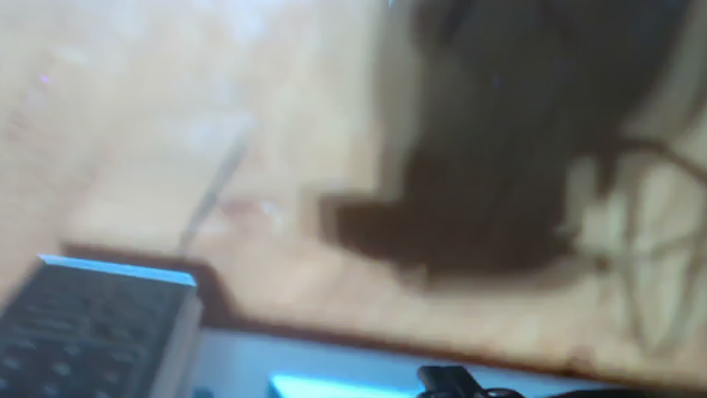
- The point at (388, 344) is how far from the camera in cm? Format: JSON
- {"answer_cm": 39.8}
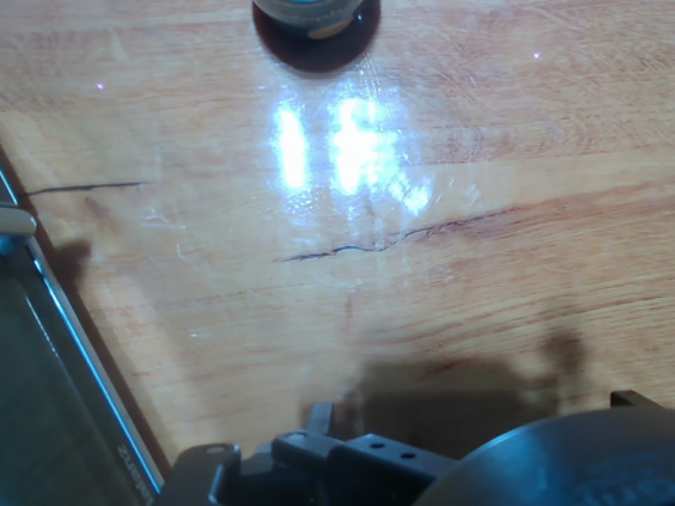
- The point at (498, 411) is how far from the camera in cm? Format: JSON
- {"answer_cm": 42.4}
